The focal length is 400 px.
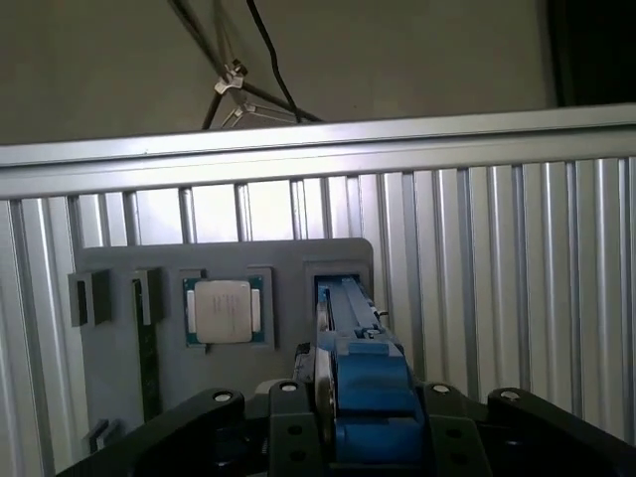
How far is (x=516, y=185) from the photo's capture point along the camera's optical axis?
0.29 meters

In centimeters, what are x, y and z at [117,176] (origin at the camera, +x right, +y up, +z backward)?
(-14.0, 4.8, -27.5)

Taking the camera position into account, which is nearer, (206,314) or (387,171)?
(206,314)

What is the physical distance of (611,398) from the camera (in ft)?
0.97

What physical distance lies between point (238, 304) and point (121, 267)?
85 mm

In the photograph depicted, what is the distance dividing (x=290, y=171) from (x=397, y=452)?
0.21 meters

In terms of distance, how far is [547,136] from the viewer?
28.9cm

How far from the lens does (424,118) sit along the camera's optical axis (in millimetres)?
283

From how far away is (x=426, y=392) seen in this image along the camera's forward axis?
0.11 metres

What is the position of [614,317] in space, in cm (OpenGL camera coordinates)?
(22.4, -5.5, -29.3)

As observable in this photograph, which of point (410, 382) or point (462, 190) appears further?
point (462, 190)

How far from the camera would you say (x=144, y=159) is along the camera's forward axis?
27.7cm

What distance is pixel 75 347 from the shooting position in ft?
0.91

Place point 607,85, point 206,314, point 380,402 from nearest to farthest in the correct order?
point 380,402, point 206,314, point 607,85

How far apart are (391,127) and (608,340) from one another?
0.751 ft

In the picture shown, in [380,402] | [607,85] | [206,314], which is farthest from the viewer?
[607,85]

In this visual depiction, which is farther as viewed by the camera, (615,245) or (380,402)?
(615,245)

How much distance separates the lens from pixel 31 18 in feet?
3.54

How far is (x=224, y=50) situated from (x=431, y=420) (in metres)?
1.18

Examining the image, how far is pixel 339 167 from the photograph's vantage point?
28.1 cm

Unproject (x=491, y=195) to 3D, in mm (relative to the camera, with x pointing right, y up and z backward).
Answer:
(128, 36, -288)

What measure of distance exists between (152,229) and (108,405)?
128 millimetres

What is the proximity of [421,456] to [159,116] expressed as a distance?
117.3 cm
